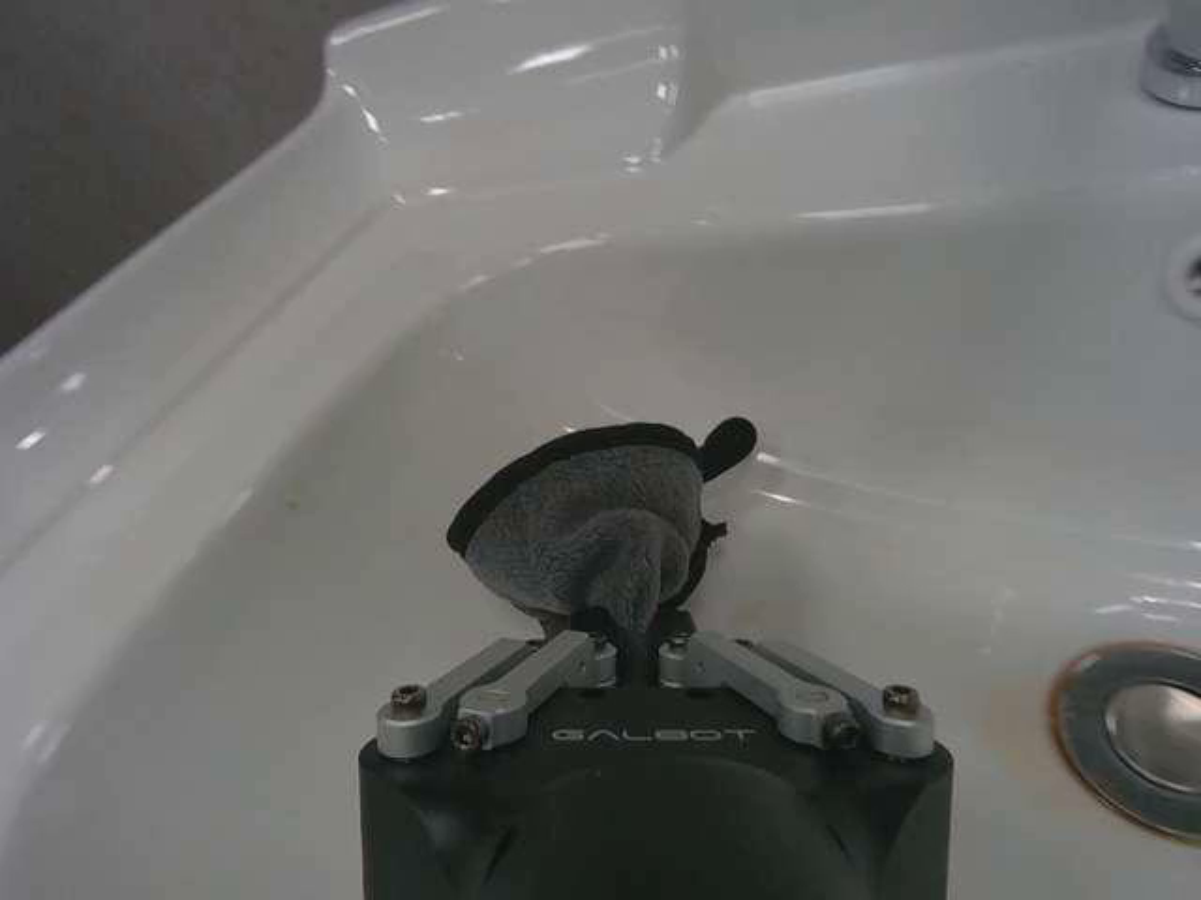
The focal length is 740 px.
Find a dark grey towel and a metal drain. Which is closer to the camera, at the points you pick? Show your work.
Dark grey towel: pixel (590, 524), depth: about 19.6 cm
Metal drain: pixel (1128, 698), depth: about 23.2 cm
Comparison: 19.6 < 23.2
Closer: dark grey towel
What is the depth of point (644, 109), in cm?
31.2
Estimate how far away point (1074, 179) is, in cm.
21.7
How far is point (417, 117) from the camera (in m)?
0.37
